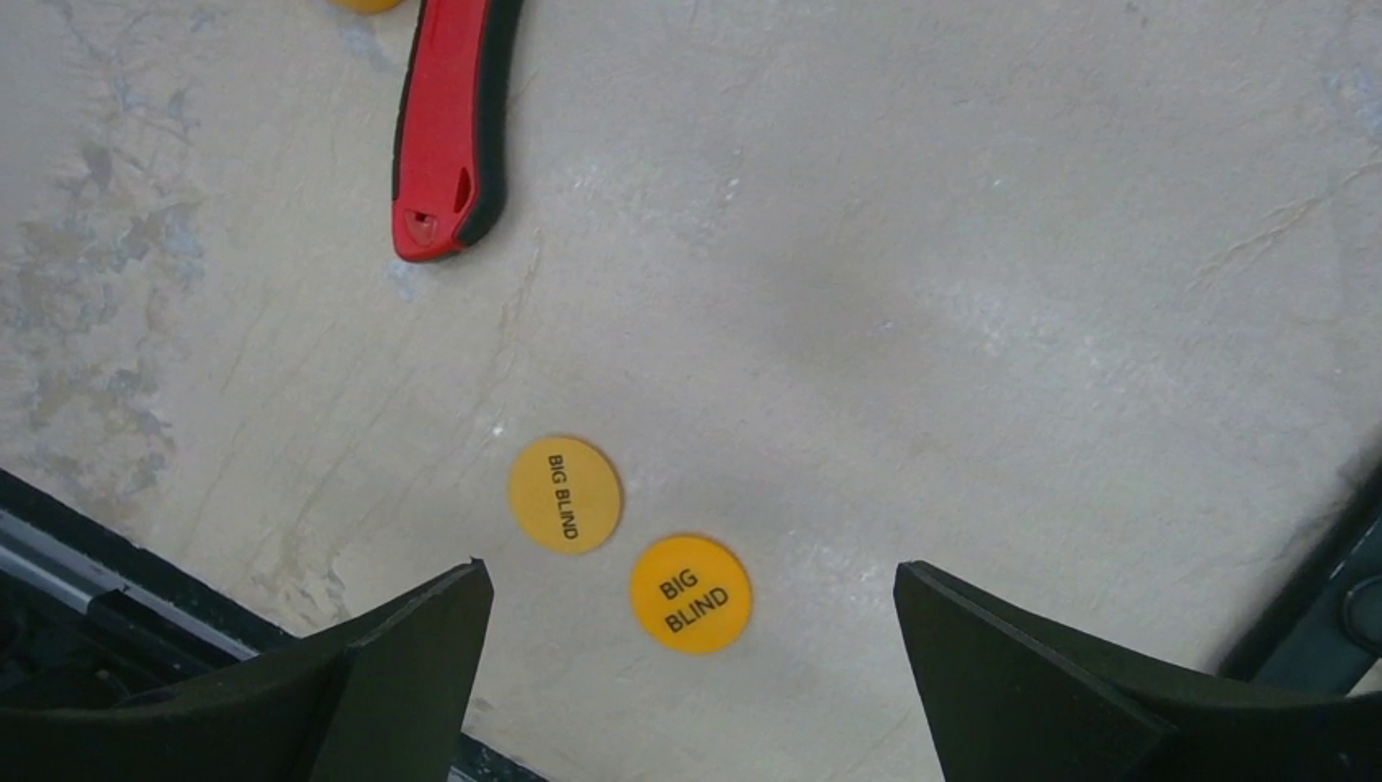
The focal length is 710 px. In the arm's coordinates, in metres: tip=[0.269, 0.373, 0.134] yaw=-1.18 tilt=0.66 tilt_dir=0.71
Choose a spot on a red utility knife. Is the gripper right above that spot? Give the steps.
Red utility knife: pixel (448, 139)
Going straight down, the gripper lands at: (771, 461)
Gap right in the picture ≈ -0.113 m
Gap up in the picture ≈ 0.117 m
Picture right, in the arm's axes = (cos(yaw), sin(yaw)) = (cos(-1.18), sin(-1.18)) = (0.381, -0.925)
Picture up, in the arm's axes = (-sin(yaw), cos(yaw)) = (0.925, 0.381)
Move = gap right * picture right + gap up * picture up = -0.113 * (0.381, -0.925) + 0.117 * (0.925, 0.381) = (0.065, 0.149) m
New position = tip + move = (0.269, 0.373) + (0.065, 0.149) = (0.334, 0.522) m
Distance to move = sqrt(0.065^2 + 0.149^2) = 0.163 m
Lined up (within 0.02 m)? 0.163 >= 0.02, so no
